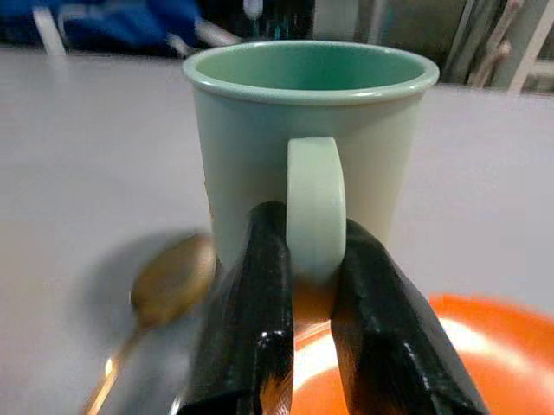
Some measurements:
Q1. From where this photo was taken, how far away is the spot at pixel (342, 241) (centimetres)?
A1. 7.1 cm

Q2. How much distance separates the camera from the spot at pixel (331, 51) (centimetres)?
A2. 16.8 cm

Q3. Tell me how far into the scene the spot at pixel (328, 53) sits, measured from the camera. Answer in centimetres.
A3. 16.8 cm

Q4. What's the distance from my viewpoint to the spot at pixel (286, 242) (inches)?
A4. 2.8 in

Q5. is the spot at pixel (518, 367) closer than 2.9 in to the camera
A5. Nope

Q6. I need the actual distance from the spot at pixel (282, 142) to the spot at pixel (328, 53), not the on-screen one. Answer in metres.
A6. 0.089 m

